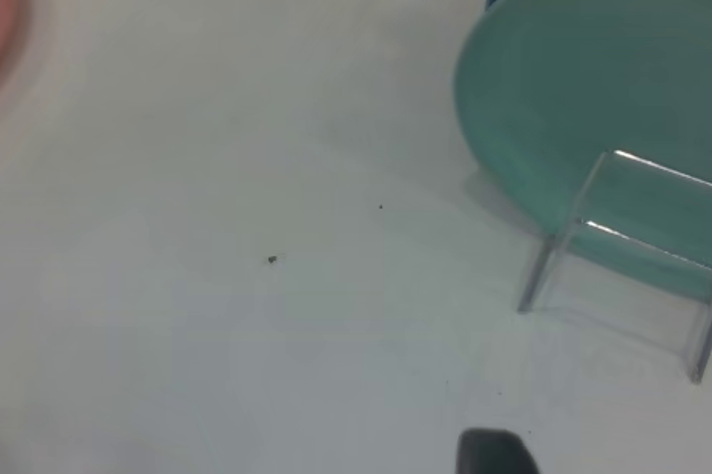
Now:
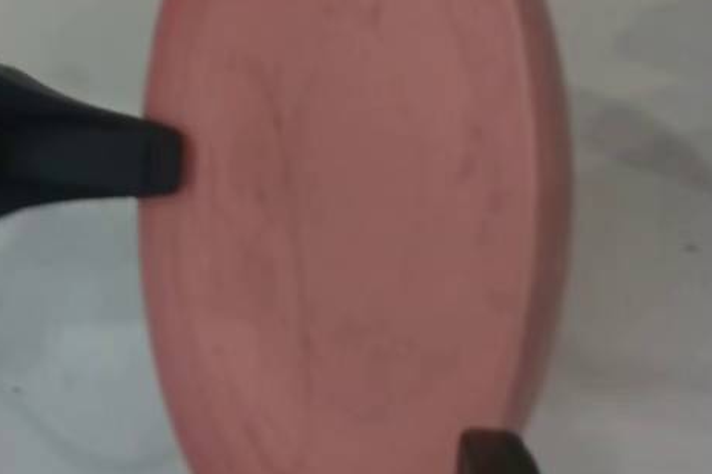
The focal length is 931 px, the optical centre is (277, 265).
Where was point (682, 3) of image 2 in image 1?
[391, 57]
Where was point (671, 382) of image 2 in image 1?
[362, 292]
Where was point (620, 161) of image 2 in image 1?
[343, 150]
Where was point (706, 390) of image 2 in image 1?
[383, 298]
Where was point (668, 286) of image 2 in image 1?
[366, 232]
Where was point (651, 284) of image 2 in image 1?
[355, 230]
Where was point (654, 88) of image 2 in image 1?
[369, 107]
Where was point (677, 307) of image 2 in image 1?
[370, 246]
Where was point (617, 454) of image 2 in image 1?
[324, 335]
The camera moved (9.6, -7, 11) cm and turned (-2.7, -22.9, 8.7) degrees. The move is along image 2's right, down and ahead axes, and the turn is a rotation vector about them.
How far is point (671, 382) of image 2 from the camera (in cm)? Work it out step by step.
Match in image 1: (362, 292)
Lens distortion: small
Without the rotation = (362, 292) rotated by (2.7, 22.9, -8.7) degrees = (773, 202)
Parallax in y = 202 − 382 = -180 px
Pixels from centre = 202 − 265 = -63 px
Depth = (focal length × move down − pixels from centre × move ahead) / parallax = (931 × (-7) − (-63) × 11) / (-180) = (-6517 − (-693)) / (-180) = -5824 / (-180) = 32.4 cm
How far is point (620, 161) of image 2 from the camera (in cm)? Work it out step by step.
Match in image 1: (343, 150)
Lens distortion: small
Without the rotation = (343, 150) rotated by (2.7, 22.9, -8.7) degrees = (726, 48)
Parallax in y = 48 − 161 = -113 px
Pixels from centre = 48 − 265 = -217 px
Depth = (focal length × move down − pixels from centre × move ahead) / parallax = (931 × (-7) − (-217) × 11) / (-113) = (-6517 − (-2387)) / (-113) = -4130 / (-113) = 36.5 cm
